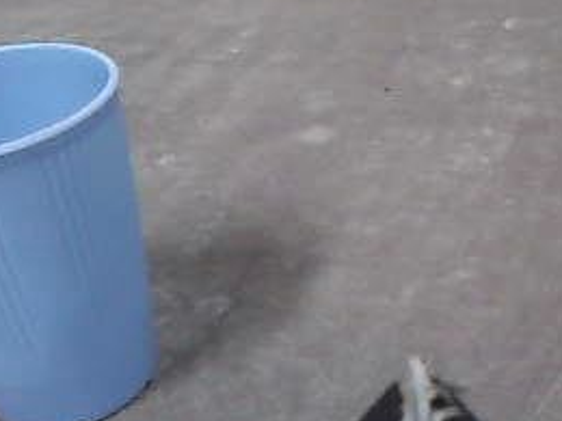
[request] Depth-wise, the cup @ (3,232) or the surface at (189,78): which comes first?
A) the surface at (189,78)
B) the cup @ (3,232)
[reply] B) the cup @ (3,232)
